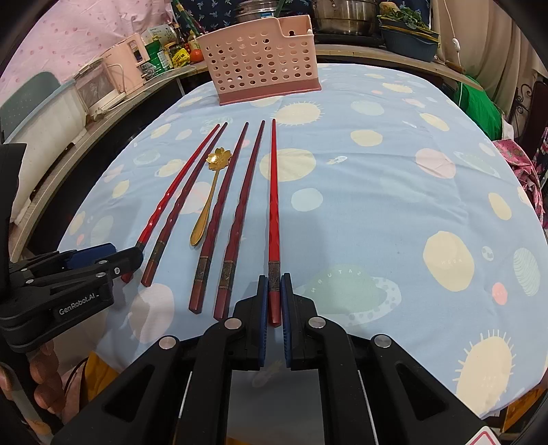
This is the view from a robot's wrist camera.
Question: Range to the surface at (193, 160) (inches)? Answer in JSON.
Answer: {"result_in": 9.1}

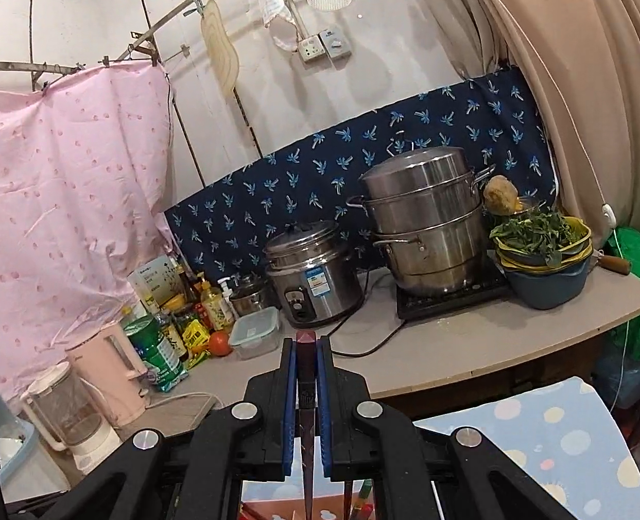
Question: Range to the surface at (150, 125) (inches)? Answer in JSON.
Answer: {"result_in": 42.3}

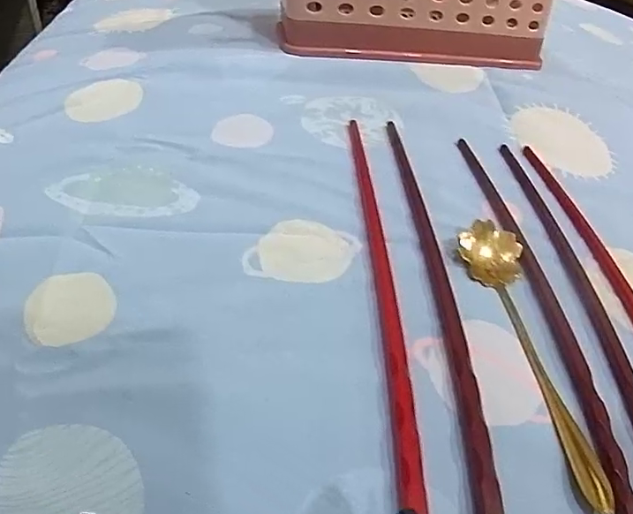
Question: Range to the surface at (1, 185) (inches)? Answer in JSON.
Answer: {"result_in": 9.2}

